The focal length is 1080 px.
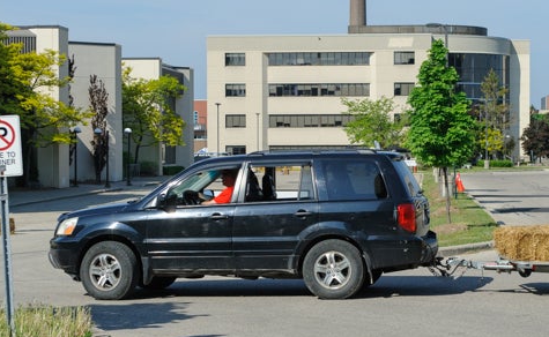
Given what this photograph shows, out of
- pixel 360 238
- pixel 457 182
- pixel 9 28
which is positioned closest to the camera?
pixel 360 238

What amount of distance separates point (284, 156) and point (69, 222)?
3009 mm

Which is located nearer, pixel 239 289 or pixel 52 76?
pixel 239 289

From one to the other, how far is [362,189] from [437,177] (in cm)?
3285

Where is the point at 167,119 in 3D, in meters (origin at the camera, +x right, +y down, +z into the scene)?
(-7.67, -3.52, 77.26)

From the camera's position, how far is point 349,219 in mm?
14098

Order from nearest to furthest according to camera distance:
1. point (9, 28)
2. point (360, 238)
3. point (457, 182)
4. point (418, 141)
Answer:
1. point (360, 238)
2. point (418, 141)
3. point (457, 182)
4. point (9, 28)

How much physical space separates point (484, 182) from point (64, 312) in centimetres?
5221

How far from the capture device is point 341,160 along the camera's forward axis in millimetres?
14440

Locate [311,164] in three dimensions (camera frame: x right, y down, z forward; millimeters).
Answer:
(497, -55, 14468)

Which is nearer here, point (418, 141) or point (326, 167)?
point (326, 167)

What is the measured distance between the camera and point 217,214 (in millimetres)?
14335

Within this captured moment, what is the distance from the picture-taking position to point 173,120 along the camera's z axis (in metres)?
77.5

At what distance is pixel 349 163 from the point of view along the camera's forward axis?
14406mm

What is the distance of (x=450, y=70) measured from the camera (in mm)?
30895

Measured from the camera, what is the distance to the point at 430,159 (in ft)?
98.6

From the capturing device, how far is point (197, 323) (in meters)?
12.4

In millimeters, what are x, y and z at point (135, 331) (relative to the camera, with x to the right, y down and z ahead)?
(-1508, 1779, 11928)

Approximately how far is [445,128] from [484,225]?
4398mm

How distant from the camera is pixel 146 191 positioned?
56.1m

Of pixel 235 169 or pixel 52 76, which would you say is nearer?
pixel 235 169

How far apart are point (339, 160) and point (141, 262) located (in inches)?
116

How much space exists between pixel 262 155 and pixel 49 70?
4202cm
